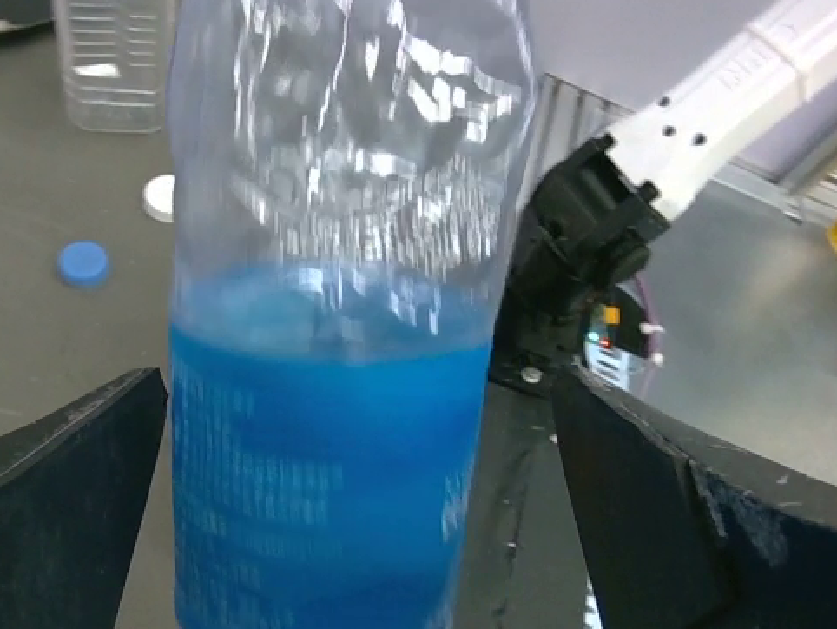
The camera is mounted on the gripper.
Q: If this photo were mirrored horizontally, on which side of the blue cap at [82, 261] would the gripper appear, left or right?
A: left
Q: Looking through the wrist camera, on which side of the gripper would you not find the blue cap at [82, 261]: left or right?
A: right
